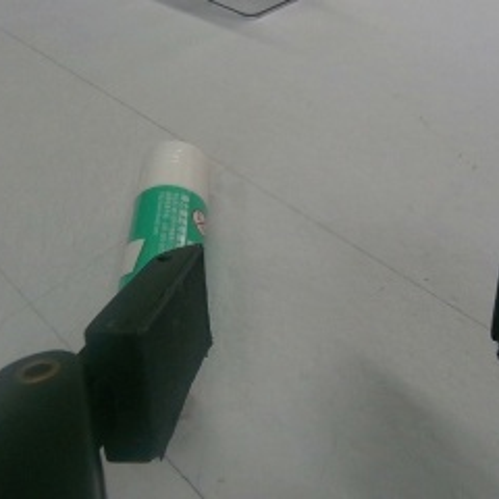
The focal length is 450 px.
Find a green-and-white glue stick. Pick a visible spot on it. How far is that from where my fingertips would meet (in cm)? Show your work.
Where the fingertips would meet: pixel (346, 275), depth ≈ 11.2 cm
Green-and-white glue stick: pixel (173, 198), depth ≈ 15.1 cm
Ahead = object depth - fingertip depth = 15.1 - 11.2 = 3.9 cm
Right of the fingertips ≈ -5.5 cm
Down from the fingertips ≈ -2.3 cm
Straight-line distance = √(ahead² + right² + down²) = √(3.9² + (-5.5)² + (-2.3)²) = 7.1 cm
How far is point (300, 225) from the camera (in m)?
0.178
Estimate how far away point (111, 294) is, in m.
0.158
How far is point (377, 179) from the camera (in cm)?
19.5
